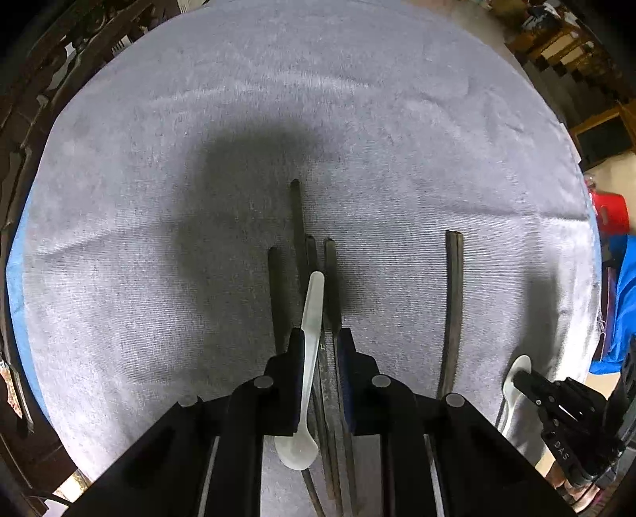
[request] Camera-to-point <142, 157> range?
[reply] 11.0 centimeters
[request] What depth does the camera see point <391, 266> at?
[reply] 12.5 centimeters
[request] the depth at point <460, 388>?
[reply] 12.9 centimeters
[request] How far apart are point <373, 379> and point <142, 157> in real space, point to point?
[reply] 17.0 centimeters
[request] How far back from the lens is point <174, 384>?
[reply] 10.9 centimeters
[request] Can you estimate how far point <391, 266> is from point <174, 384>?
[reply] 13.7 centimeters
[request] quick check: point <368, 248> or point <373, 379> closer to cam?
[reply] point <373, 379>
